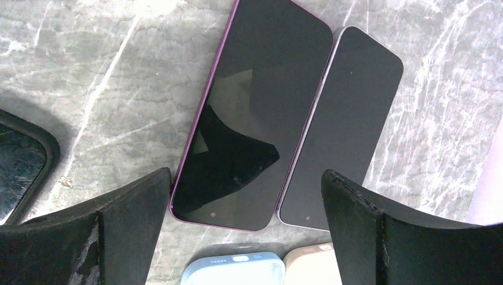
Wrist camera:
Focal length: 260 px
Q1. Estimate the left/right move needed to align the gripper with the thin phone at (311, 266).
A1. right 52 millimeters

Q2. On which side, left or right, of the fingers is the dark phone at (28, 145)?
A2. left

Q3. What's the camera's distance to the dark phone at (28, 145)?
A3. approx. 115 millimeters

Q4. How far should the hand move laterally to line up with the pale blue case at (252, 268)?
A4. right 3 millimeters

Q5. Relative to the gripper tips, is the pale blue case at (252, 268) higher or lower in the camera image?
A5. lower

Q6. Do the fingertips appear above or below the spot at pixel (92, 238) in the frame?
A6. above

